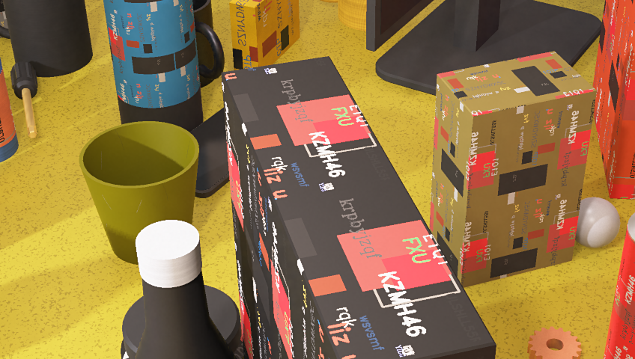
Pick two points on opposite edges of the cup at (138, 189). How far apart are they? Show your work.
True size ≈ 8.1 cm
Edge pixels: (96, 206), (197, 168)
Apparent size = √((197 − 96)² + (206 − 168)²) = 108 px
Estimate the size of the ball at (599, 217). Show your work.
True size ≈ 3.8 cm
Edge pixels: (595, 248), (602, 199)
Apparent size = √((602 − 595)² + (248 − 199)²) = 49 px
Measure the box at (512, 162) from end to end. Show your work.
True size ≈ 16.6 cm
Edge pixels: (507, 276), (517, 58)
Apparent size = √((517 − 507)² + (276 − 58)²) = 218 px
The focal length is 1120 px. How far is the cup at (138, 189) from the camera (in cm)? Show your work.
Depth = focal length × true size / apparent size = 1120 × 8.1 / 108 = 84.0 cm
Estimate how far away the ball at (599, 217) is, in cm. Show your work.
Depth = focal length × true size / apparent size = 1120 × 3.8 / 49 = 86.9 cm
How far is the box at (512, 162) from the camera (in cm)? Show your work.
Depth = focal length × true size / apparent size = 1120 × 16.6 / 218 = 85.3 cm
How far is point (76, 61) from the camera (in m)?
1.118
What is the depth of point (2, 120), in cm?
97.6
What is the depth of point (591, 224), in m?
0.854
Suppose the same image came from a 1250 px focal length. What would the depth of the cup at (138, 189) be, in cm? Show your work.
Depth = focal length × true size / apparent size = 1250 × 8.1 / 108 = 93.8 cm
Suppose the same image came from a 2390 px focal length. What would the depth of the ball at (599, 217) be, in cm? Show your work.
Depth = focal length × true size / apparent size = 2390 × 3.8 / 49 = 185.3 cm
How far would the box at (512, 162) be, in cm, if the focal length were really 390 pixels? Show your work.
Depth = focal length × true size / apparent size = 390 × 16.6 / 218 = 29.7 cm
